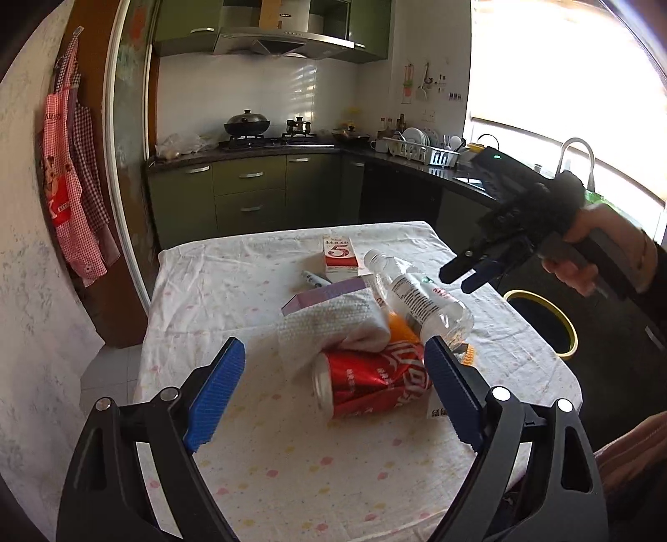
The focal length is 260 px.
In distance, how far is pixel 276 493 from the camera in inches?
6.13

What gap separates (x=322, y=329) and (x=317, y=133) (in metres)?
2.07

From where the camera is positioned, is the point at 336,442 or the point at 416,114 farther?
the point at 416,114

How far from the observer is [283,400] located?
0.24 m

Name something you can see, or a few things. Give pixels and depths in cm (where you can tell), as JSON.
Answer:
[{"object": "red-and-white carton", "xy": [340, 254], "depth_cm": 42.4}, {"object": "clear plastic bottle", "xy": [421, 297]}, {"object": "white spotted cloth", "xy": [292, 459], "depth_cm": 18.6}, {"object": "white paper towel", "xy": [334, 321], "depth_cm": 23.7}, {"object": "marker", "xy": [315, 279], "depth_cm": 38.1}, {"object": "crushed red can", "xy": [371, 382], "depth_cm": 20.4}]

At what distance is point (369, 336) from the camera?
0.791 feet

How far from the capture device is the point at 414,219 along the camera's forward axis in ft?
4.00

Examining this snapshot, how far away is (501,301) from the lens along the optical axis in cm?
40.6

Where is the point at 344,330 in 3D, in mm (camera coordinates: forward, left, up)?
(236, -13, -52)

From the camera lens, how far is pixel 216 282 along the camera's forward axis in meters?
0.39

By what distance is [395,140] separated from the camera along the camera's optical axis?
4.794 ft

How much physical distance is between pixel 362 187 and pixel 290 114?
0.93 metres

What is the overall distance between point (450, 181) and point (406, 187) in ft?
0.91

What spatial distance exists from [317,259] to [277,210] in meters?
1.25

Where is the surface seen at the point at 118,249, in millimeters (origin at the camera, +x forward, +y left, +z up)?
(750, 832, 103)

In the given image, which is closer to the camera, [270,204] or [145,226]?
[145,226]

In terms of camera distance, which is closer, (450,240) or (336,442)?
(336,442)

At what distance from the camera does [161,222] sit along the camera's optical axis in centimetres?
126.8
